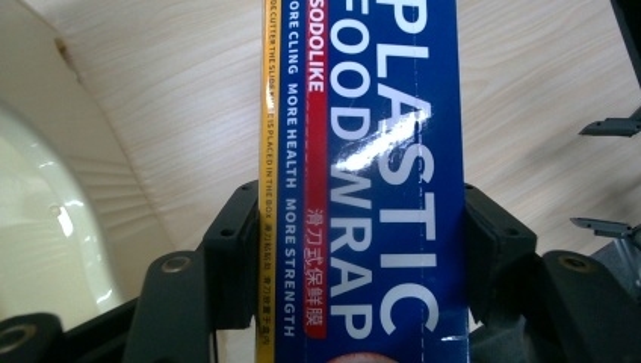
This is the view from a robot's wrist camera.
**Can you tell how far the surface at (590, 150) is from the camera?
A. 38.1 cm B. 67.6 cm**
A. 38.1 cm

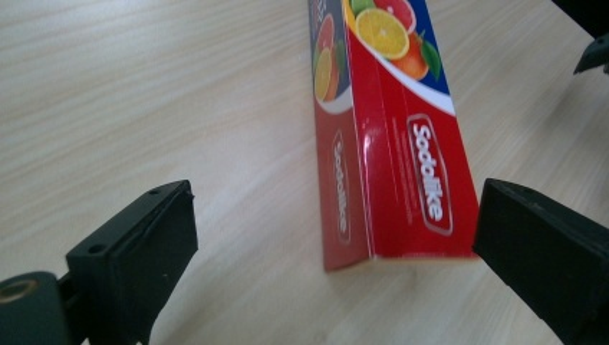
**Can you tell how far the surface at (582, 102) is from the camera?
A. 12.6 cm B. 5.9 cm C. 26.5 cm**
C. 26.5 cm

